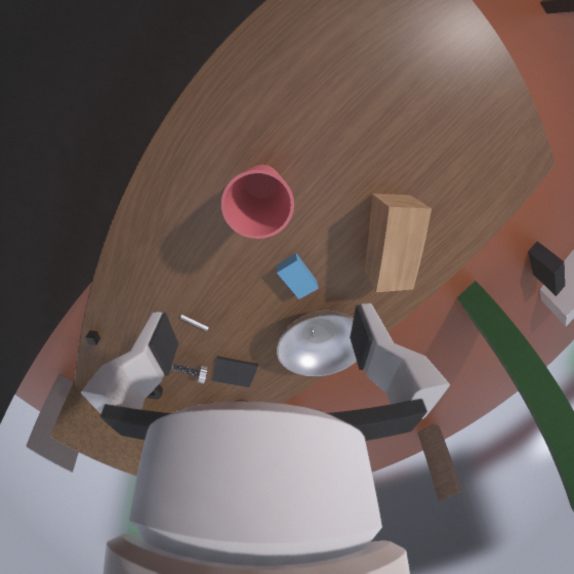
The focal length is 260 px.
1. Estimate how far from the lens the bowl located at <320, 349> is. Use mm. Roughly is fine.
488
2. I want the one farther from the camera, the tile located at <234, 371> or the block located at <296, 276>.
tile
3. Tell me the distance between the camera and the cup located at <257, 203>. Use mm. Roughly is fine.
304
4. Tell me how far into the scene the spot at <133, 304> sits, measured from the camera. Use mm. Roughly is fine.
413
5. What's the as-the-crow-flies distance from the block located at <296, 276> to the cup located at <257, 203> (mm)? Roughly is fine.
120
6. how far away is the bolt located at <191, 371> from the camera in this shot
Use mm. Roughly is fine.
491
